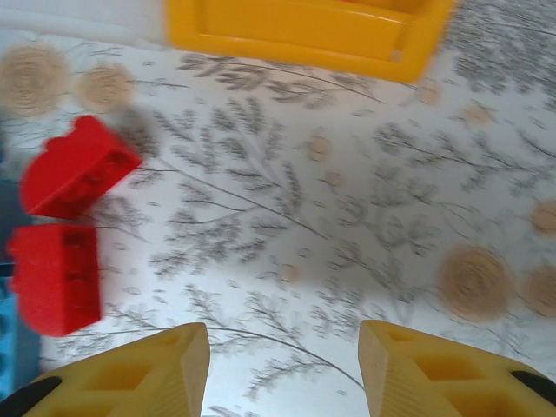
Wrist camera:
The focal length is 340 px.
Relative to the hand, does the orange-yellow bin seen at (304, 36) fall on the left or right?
right

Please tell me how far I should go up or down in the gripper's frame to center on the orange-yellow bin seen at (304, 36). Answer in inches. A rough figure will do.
3 up

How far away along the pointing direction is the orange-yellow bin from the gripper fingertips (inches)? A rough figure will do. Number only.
4

